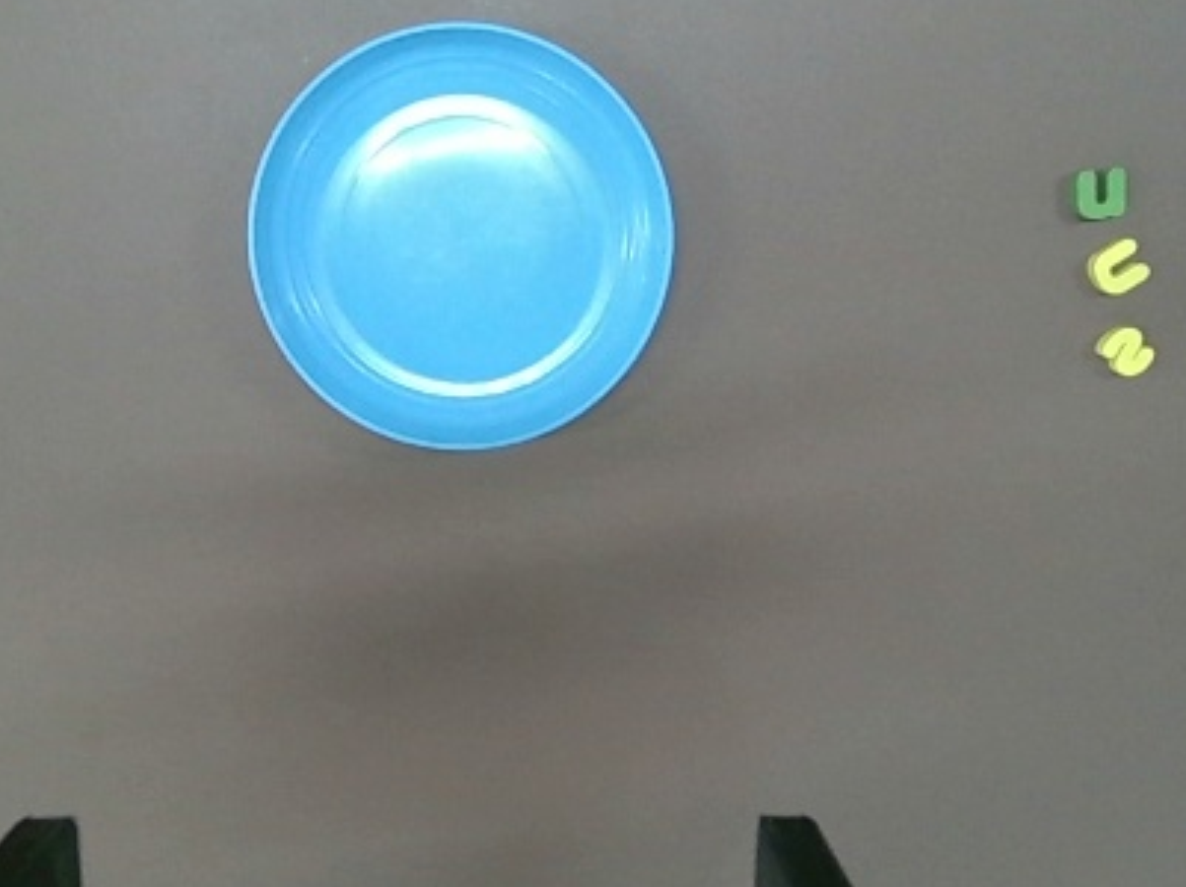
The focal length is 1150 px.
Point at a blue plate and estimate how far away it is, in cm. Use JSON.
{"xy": [462, 226], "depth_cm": 54.8}
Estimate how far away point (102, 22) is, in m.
0.54
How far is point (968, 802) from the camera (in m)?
0.61
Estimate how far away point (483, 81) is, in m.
0.53
